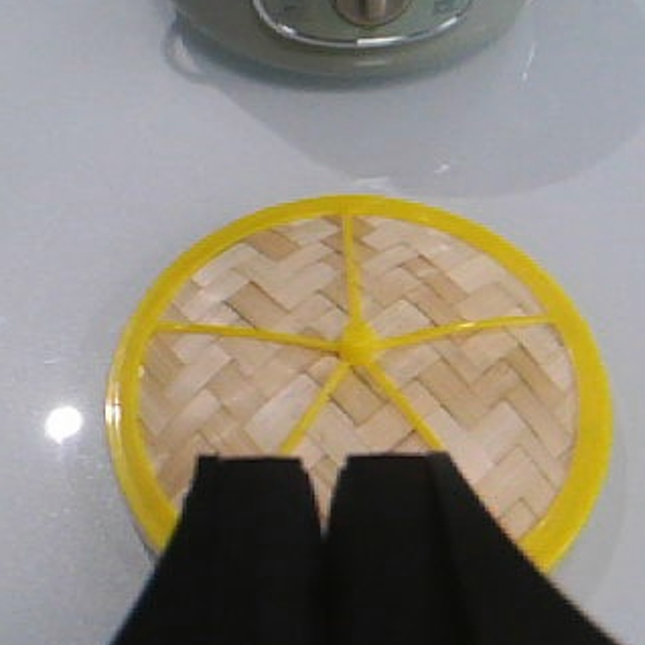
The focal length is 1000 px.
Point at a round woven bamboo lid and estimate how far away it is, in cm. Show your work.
Pixel: (335, 325)
Edges: (114, 364), (606, 389)
Apparent span = sqrt((606 - 114)^2 + (389 - 364)^2) = 493 px
True span: about 21.8 cm
Distance from the camera = focal length * true span / apparent span = 1000 * 21.8 / 493 = 44.2 cm
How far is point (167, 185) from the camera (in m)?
0.544
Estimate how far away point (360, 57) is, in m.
0.551
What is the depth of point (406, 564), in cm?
9.5
